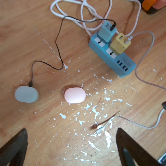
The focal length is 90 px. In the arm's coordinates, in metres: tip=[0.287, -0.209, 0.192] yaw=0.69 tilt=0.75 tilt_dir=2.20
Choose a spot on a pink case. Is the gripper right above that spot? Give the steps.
Pink case: at (74, 95)
Spot straight below the gripper: (67, 117)
Error right in the picture ≈ 0.017 m
Error up in the picture ≈ 0.056 m
Picture right, in the arm's axes = (cos(yaw), sin(yaw)) = (cos(0.69), sin(0.69)) = (0.771, 0.637)
Picture up, in the arm's axes = (-sin(yaw), cos(yaw)) = (-0.637, 0.771)
Move = error right × picture right + error up × picture up = 0.017 × (0.771, 0.637) + 0.056 × (-0.637, 0.771) = (-0.023, 0.054) m
New position = tip + move = (0.287, -0.209) + (-0.023, 0.054) = (0.264, -0.155) m
Distance to move = √((-0.023)² + 0.054²) = 0.059 m
Lined up (within 0.02 m)? 0.059 ≥ 0.02, so no
